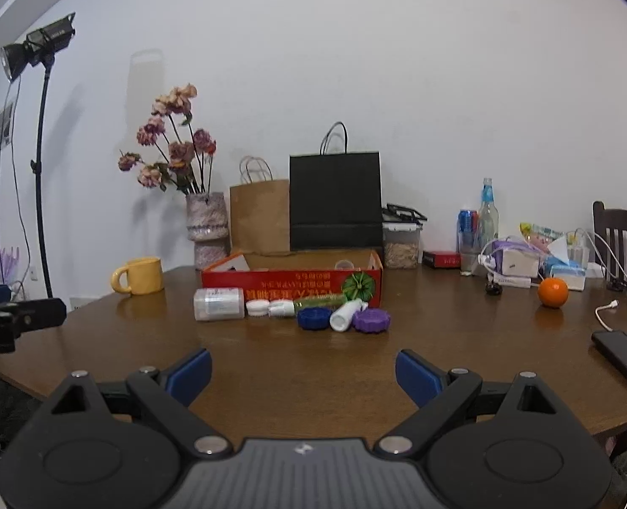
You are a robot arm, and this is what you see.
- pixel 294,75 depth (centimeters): 91.3
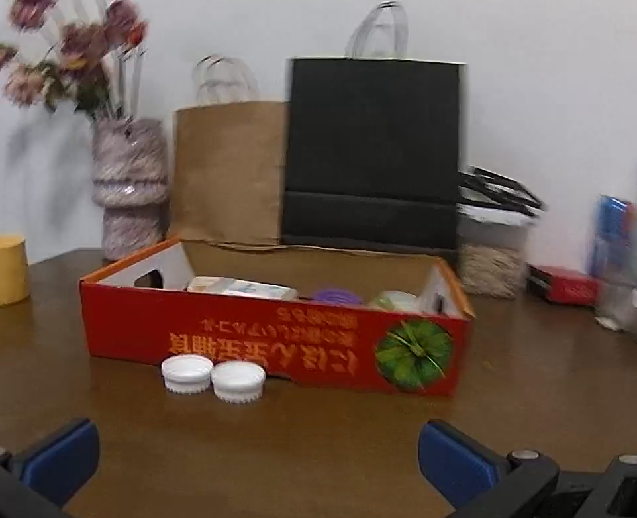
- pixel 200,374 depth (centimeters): 36.1
